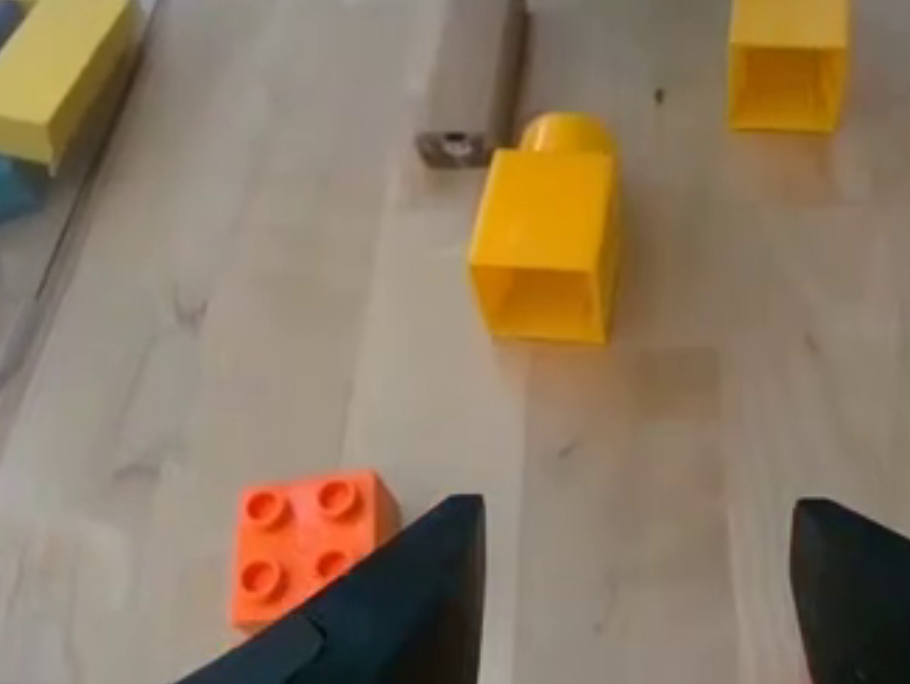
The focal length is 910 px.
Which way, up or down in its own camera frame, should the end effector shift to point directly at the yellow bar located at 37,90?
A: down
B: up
B: up
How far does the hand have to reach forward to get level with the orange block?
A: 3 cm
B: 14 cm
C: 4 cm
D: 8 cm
D: 8 cm
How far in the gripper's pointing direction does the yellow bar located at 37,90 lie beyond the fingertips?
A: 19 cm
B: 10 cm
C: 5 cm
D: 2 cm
A: 19 cm
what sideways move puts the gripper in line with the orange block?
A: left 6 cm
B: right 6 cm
A: left 6 cm
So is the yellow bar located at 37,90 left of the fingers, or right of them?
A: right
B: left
B: left
